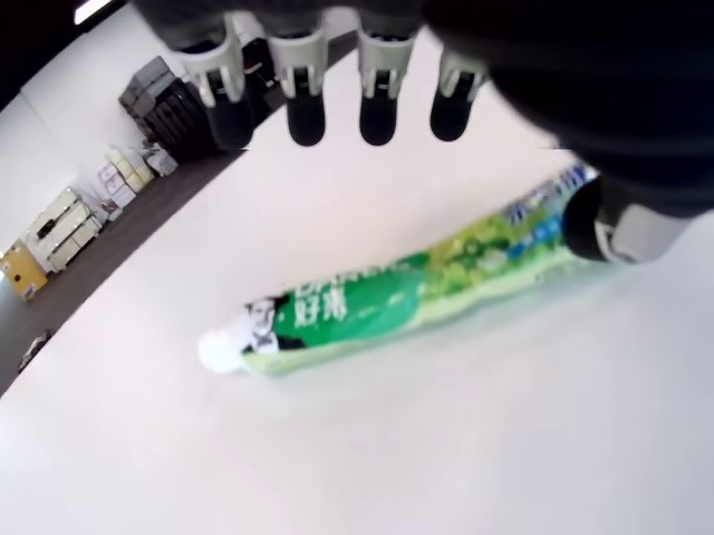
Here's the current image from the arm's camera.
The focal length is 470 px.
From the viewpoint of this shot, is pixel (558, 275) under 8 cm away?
no

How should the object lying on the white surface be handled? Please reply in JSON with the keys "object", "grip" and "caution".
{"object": "toothpaste tube", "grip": "close gently around the middle of the body", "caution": "avoid squeezing hard, as the tube may deform or its contents may be forced out"}

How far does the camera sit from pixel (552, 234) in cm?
I'd estimate 15.9 cm.

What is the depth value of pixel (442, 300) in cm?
About 16.9 cm from the camera.

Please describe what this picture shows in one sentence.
A dark robotic hand is positioned over a mostly green toothpaste tube lying on a white surface, with boxes and other items blurred in the background.

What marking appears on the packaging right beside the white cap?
A black-and-white portrait of a person is printed there.

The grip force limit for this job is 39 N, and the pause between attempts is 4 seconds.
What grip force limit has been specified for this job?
The specified grip force limit is 39 N.

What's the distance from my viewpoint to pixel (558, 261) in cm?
Close to 16.0 cm.

